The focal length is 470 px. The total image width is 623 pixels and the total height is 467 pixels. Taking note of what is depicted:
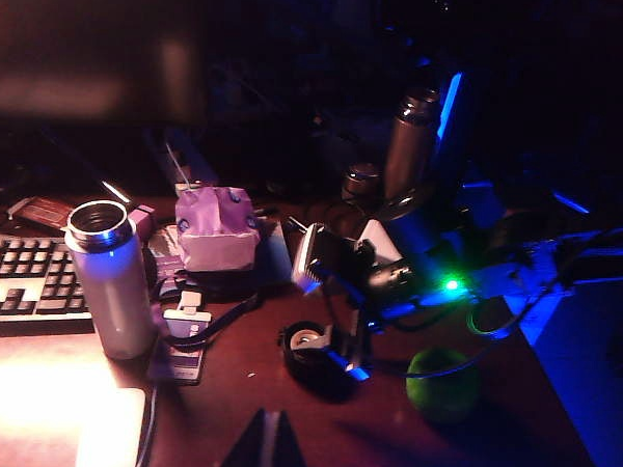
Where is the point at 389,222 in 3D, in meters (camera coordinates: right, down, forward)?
(0.071, -0.010, 0.425)

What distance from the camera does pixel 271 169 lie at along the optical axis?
891 mm

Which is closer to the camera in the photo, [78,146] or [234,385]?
[234,385]

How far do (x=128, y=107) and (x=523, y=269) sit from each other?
0.63m

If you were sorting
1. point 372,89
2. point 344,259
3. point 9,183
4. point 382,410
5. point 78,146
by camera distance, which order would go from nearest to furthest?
point 344,259 → point 382,410 → point 9,183 → point 78,146 → point 372,89

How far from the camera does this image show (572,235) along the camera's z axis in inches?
15.49

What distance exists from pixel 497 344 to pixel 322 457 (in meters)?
0.29

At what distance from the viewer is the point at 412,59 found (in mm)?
1053

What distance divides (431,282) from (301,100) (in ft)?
2.30

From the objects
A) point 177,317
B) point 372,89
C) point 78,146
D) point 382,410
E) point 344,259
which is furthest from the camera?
point 372,89

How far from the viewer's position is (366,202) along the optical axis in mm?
858

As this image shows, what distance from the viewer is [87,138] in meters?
0.89

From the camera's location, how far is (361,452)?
0.52m

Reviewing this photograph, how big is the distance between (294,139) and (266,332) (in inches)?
17.65

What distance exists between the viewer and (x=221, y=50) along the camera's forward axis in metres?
1.13

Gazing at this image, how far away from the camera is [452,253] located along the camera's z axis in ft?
1.39

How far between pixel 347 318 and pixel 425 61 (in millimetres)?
669

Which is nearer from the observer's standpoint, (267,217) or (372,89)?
(267,217)

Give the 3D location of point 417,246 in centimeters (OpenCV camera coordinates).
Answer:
(9.6, 1.2, 42.4)

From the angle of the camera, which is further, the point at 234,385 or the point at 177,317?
the point at 177,317

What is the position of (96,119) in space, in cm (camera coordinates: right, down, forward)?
(-34.6, -18.3, 76.4)

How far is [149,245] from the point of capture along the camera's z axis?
2.402ft

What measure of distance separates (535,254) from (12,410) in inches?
22.10
